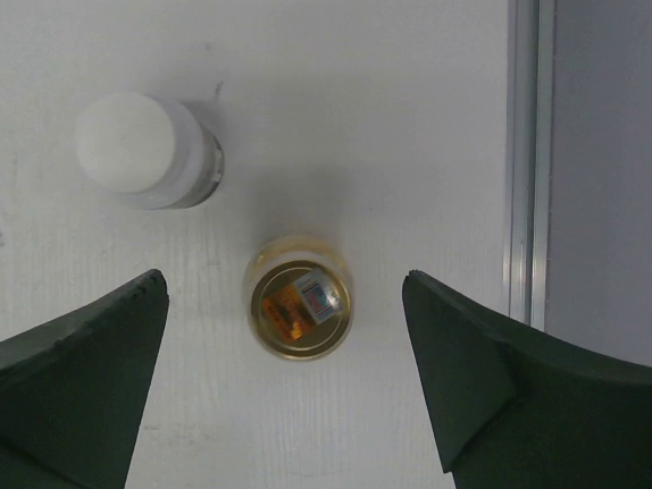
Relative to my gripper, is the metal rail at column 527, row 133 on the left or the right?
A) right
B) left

A

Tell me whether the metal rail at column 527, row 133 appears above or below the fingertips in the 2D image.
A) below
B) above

B

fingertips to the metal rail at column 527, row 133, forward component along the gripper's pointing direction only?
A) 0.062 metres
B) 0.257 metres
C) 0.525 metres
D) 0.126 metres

D

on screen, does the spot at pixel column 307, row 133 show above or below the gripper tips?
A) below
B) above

B

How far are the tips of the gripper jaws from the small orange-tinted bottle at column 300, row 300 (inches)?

0.5 inches

